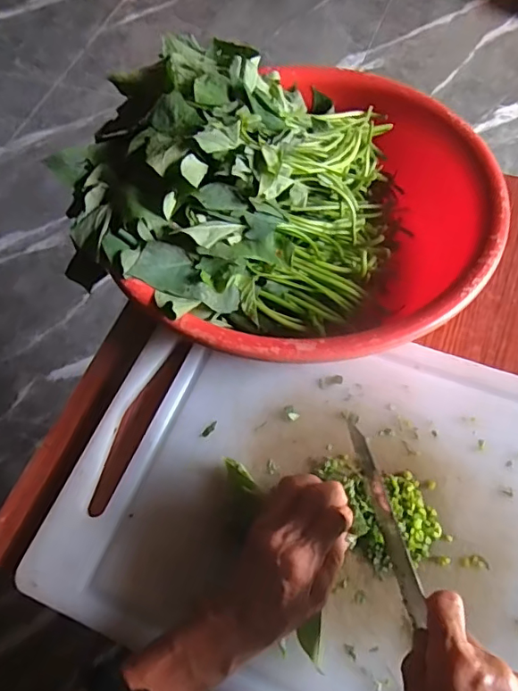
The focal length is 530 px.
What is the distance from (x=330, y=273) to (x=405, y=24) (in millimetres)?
1271

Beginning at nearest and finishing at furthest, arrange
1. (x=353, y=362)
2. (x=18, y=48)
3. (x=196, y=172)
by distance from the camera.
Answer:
(x=196, y=172) < (x=353, y=362) < (x=18, y=48)

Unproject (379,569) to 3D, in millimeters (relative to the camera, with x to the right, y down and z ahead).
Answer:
(95, 176, 415)

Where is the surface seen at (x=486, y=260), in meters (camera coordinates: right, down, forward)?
(0.177, -0.066, 0.410)

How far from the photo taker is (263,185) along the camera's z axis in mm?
429

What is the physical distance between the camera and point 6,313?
3.351ft

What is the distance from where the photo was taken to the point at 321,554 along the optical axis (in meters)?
0.36

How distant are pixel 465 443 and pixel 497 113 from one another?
1065 millimetres

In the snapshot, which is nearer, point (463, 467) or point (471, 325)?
point (463, 467)

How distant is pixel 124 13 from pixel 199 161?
1311 millimetres

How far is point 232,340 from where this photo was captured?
37.9cm

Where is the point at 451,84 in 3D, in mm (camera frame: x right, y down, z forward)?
(466, -632, 1275)

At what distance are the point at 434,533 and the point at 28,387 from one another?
799 mm

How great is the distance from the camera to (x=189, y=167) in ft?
1.33

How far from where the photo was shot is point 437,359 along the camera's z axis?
498 mm

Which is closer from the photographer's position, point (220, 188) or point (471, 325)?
point (220, 188)

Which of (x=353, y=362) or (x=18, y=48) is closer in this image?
(x=353, y=362)

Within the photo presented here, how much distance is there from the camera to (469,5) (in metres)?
1.41

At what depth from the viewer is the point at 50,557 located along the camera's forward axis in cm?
43.2

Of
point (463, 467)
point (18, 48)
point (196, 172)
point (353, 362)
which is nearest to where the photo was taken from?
point (196, 172)

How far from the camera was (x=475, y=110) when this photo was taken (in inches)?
48.91

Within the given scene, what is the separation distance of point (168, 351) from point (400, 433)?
0.23 metres

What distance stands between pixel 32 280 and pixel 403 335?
2.838ft
